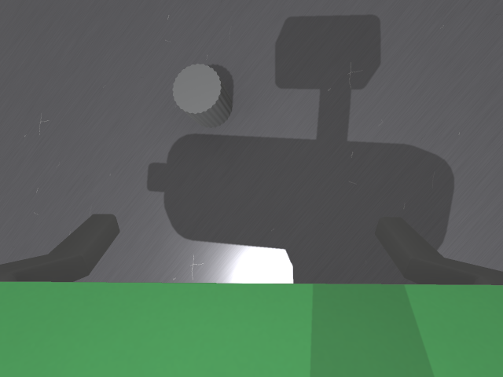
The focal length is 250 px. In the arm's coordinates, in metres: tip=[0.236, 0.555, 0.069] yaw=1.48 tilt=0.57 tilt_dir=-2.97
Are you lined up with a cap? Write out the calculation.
Cap: pixel (202, 95)
Spot straight below the gripper: (264, 216)
Error right in the picture: about -0.035 m
Error up in the picture: about 0.072 m
Picture right, in the arm's axes = (cos(yaw), sin(yaw)) = (cos(1.48), sin(1.48)) = (0.091, 0.996)
Picture up, in the arm's axes = (-sin(yaw), cos(yaw)) = (-0.996, 0.091)
Move = error right * picture right + error up * picture up = -0.035 * (0.091, 0.996) + 0.072 * (-0.996, 0.091) = (-0.075, -0.028) m
New position = tip + move = (0.236, 0.555) + (-0.075, -0.028) = (0.161, 0.527) m
Length of the move = sqrt((-0.075)^2 + (-0.028)^2) = 0.080 m
Lined up (within 0.02 m)? 0.080 >= 0.02, so no
